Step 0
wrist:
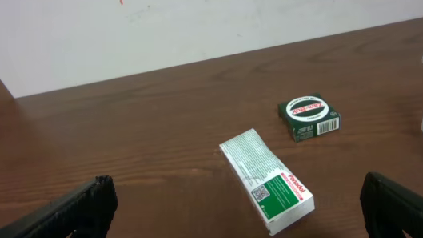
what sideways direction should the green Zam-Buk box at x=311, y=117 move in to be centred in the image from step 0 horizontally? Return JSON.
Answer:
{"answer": "left"}
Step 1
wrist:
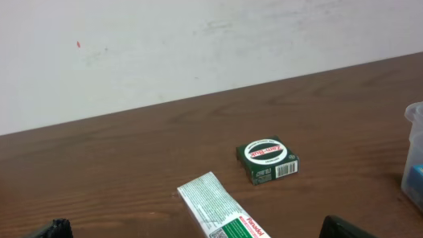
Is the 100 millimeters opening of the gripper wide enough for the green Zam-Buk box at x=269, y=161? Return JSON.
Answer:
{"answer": true}
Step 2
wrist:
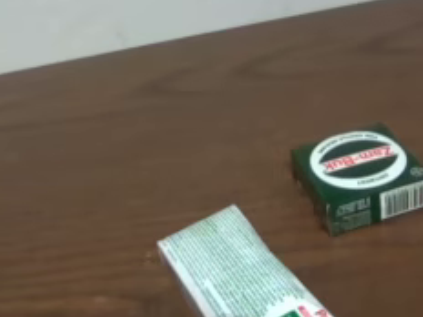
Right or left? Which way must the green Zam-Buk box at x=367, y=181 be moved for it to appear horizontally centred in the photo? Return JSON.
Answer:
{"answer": "left"}
